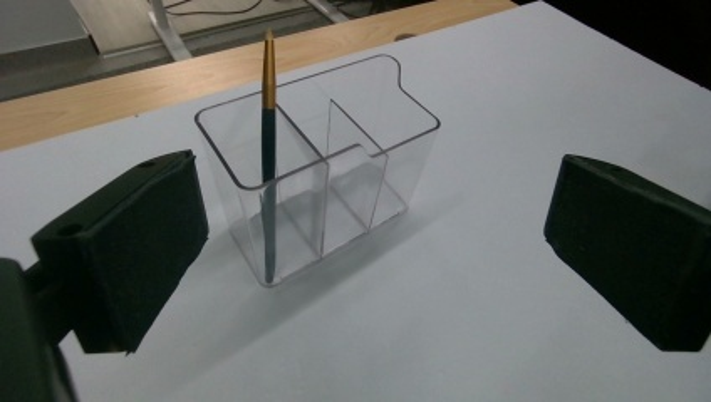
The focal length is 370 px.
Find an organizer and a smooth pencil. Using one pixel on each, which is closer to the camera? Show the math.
Organizer: pixel (356, 129), depth ≈ 22.2 cm
Smooth pencil: pixel (270, 69), depth ≈ 18.8 cm
Compare the depths: 18.8 < 22.2
Closer to the camera: smooth pencil
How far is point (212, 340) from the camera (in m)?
0.211
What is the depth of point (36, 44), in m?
1.266
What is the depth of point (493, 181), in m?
0.315
